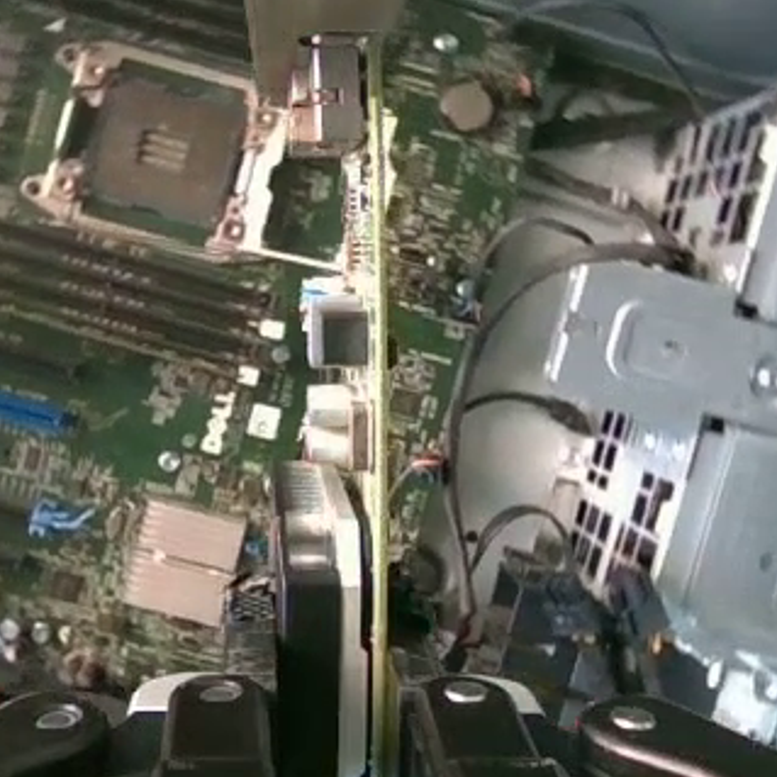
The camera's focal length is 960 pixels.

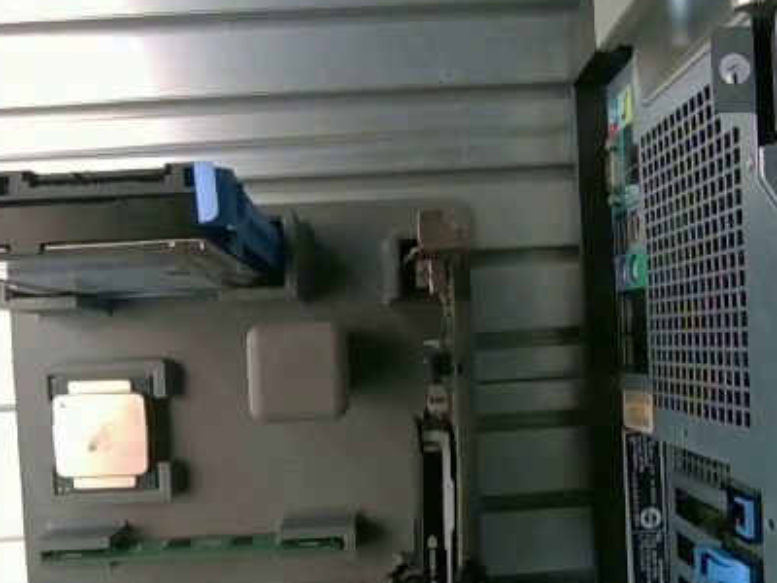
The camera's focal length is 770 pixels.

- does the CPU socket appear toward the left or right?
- Left.
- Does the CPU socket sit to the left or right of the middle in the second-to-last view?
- Left.
